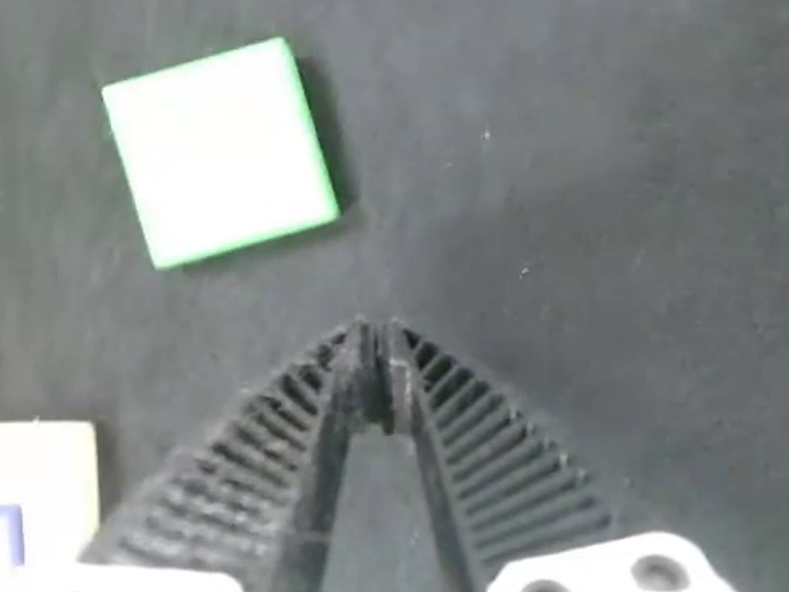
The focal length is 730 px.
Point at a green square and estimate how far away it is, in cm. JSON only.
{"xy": [219, 152], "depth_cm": 13.7}
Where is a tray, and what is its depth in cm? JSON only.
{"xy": [0, 462], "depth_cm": 14.7}
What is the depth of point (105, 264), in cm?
14.8
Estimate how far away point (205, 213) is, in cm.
13.7
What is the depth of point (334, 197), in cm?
13.9
